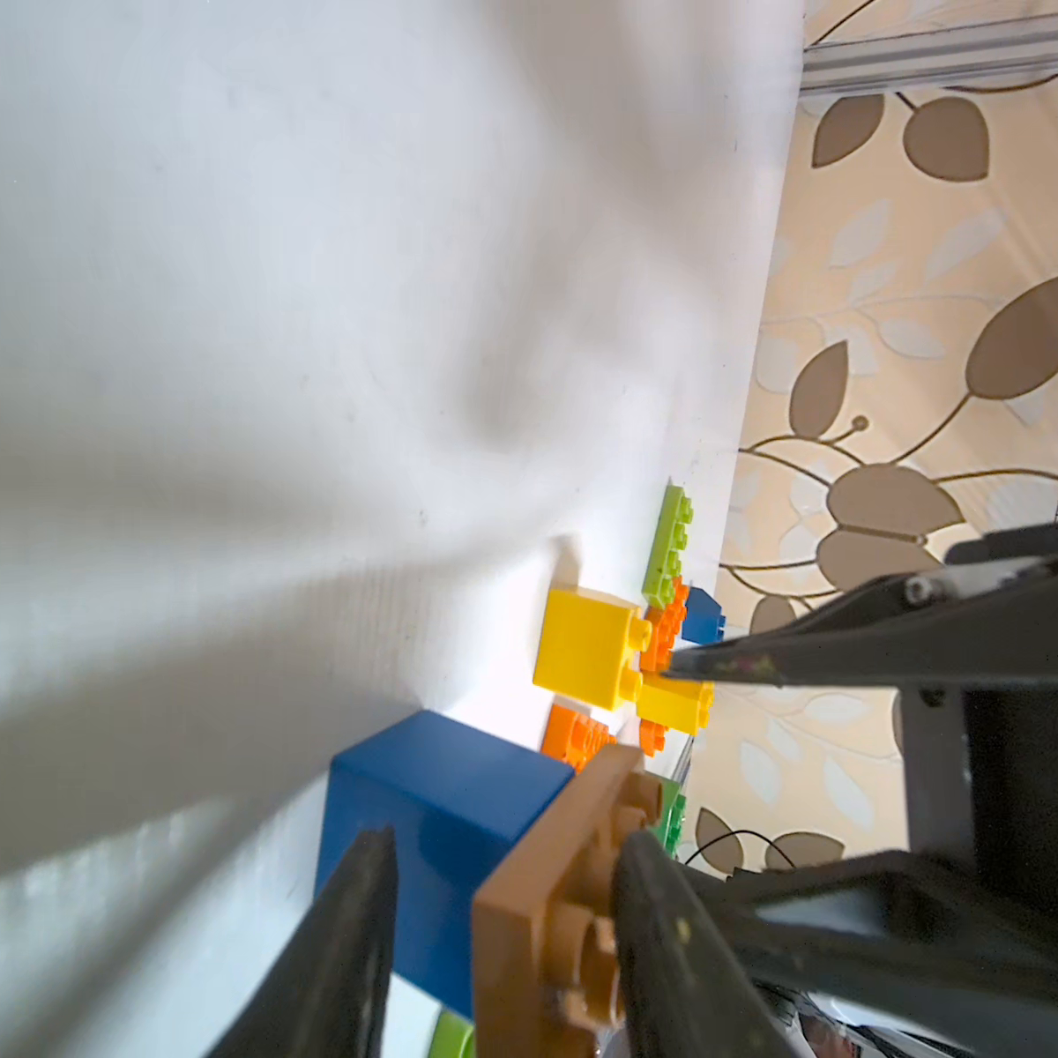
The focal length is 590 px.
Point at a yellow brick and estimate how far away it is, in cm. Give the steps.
Location: (593, 633)
Opposite edges: (580, 701), (604, 596)
Size in pixels = √((604 - 580)² + (701 - 596)²) = 108 px
Physical size ≈ 3.4 cm
Depth = focal length × physical size / size in pixels = 590 × 3.4 / 108 = 18.6 cm
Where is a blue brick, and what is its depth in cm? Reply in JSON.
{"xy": [435, 780], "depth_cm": 10.9}
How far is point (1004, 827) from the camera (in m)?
0.138
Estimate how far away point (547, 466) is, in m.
0.179
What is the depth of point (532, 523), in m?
0.174
